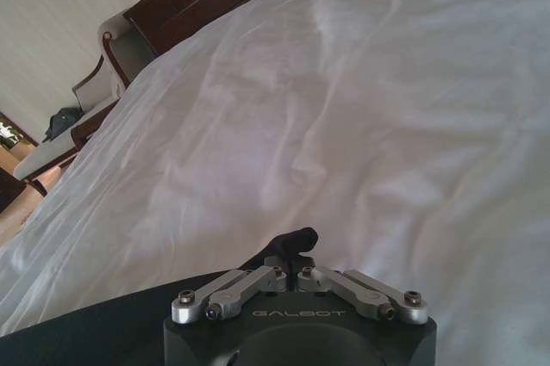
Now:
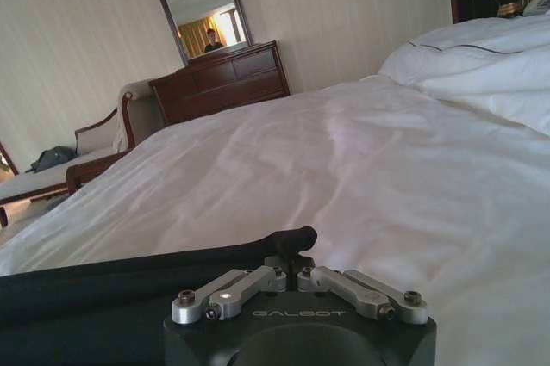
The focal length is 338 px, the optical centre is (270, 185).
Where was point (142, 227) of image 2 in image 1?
[131, 187]
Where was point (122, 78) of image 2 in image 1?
[97, 18]
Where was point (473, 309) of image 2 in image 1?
[509, 232]
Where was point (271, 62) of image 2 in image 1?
out of view
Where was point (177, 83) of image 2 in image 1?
[153, 8]
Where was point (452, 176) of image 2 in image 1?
[469, 44]
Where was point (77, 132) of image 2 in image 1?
[74, 89]
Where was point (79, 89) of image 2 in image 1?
[59, 43]
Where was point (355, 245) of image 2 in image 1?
[353, 165]
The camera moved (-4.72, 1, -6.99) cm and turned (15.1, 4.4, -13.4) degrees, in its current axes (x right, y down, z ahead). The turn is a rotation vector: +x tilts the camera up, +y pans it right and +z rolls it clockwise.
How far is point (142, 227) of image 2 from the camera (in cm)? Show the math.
Match in image 1: (131, 187)
Lens distortion: small
With the camera's turn undone = (131, 187) rotated by (-15.1, -4.4, 13.4) degrees = (89, 241)
Shift in x = 89 - 142 = -53 px
Pixels from centre = 89 - 270 = -181 px
Depth = (focal length * move right - pixels from centre * move ahead) / shift = (338 * (-4.72) - (-181) * (-6.99)) / (-53) = (-1595.36 - 1265.19) / (-53) = -2860.55 / (-53) = 54.0 cm
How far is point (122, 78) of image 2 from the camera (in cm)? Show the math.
Match in image 1: (97, 18)
Lens distortion: small
With the camera's turn undone = (97, 18) rotated by (-15.1, -4.4, 13.4) degrees = (114, 79)
Shift in x = 114 - 122 = -8 px, too small to triangulate
Estimated depth: about 338.6 cm
